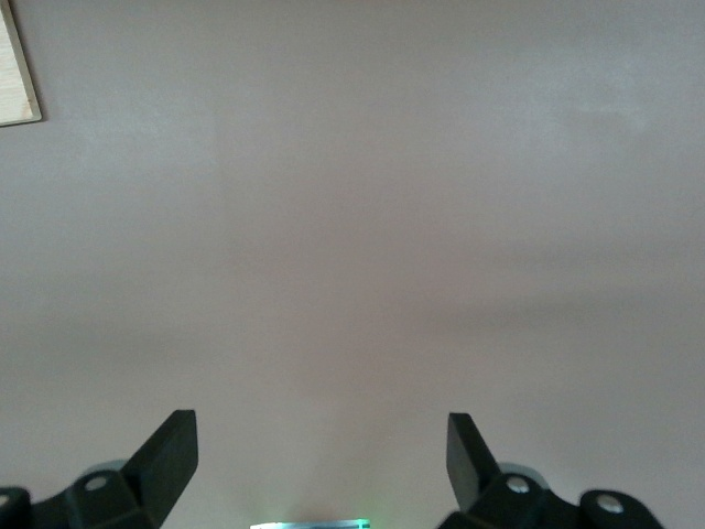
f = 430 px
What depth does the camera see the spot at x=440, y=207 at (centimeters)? Depth: 58.3 cm.
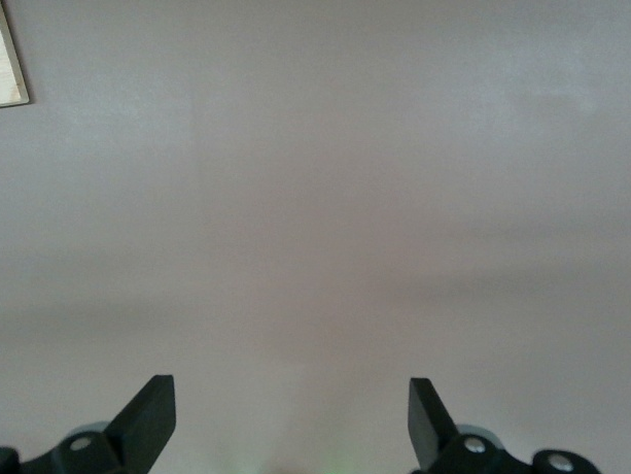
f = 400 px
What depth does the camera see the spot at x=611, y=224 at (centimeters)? Depth: 59.4 cm.
